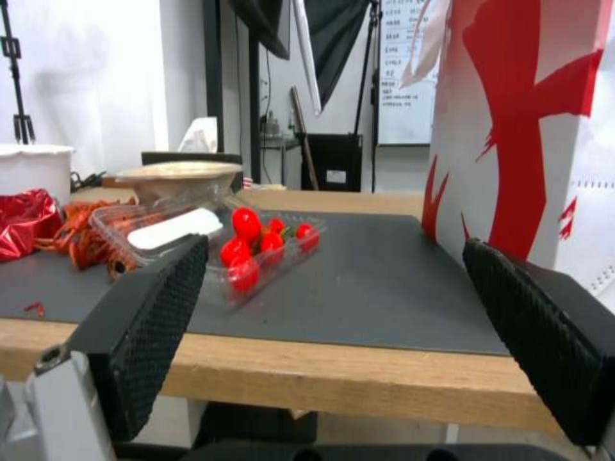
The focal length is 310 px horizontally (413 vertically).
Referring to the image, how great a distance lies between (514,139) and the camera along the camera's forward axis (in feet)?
0.847

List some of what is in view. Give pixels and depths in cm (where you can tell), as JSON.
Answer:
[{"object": "tomato box", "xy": [256, 253]}, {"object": "bag", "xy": [519, 128], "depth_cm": 25.2}]

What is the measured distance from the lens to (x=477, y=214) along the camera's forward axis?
31.6cm

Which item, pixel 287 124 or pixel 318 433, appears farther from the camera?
pixel 287 124

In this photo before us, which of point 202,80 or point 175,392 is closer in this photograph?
point 175,392

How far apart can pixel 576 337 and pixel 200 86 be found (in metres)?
1.102

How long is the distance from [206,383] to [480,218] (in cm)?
27.5

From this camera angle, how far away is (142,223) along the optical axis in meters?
0.382

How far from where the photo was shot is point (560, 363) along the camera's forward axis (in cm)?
7.3

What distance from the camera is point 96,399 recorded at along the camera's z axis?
2.57 inches

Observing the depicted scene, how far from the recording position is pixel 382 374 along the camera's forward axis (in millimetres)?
212

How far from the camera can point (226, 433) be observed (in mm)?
1181

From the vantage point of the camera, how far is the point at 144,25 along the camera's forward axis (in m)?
0.812

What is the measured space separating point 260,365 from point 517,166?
23.7 centimetres

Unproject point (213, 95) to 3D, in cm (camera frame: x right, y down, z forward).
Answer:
(-30.1, -32.3, 97.3)

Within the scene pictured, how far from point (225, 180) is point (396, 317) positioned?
1.238ft

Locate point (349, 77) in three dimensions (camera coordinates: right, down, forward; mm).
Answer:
(350, -1011, 2701)

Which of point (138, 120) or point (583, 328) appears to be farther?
point (138, 120)
